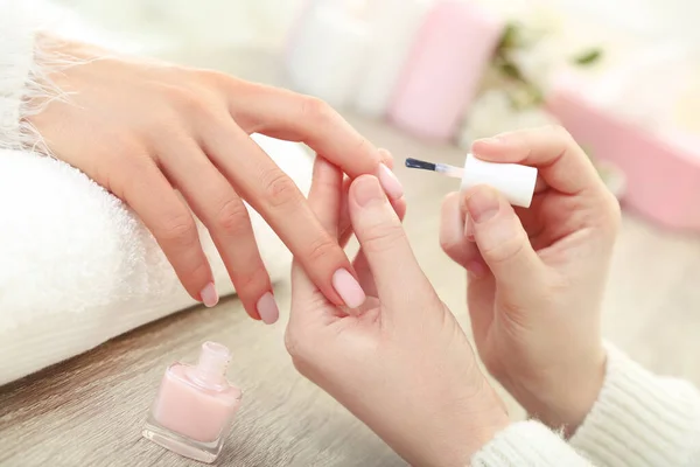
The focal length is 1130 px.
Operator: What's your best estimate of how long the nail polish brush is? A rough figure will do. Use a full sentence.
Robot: The actual length of the nail polish brush is close to 6 cm.
